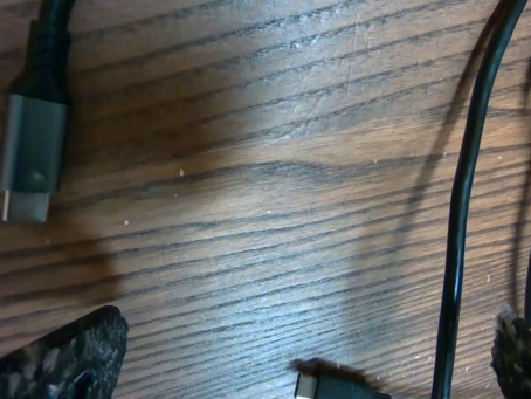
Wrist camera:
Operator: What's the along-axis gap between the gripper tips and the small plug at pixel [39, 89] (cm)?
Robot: 1.0 cm.
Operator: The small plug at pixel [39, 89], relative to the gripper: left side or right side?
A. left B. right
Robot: A
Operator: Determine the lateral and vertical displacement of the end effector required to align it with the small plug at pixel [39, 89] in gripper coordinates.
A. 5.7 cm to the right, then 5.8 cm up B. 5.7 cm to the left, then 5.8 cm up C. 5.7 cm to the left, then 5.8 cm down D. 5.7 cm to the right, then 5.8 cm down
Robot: B
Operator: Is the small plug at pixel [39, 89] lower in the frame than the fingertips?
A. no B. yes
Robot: A
